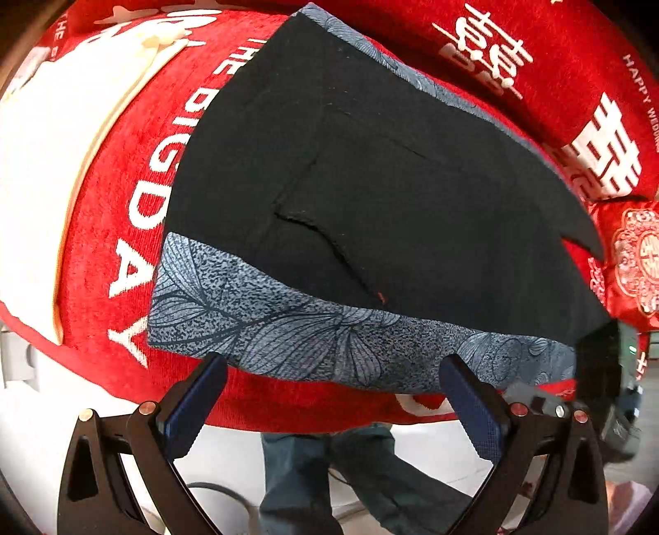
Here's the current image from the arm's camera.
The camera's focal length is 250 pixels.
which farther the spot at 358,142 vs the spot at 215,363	the spot at 358,142
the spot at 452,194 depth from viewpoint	191 mm
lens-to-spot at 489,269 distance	192 mm
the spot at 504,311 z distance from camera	192 mm
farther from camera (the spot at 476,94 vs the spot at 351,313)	the spot at 476,94
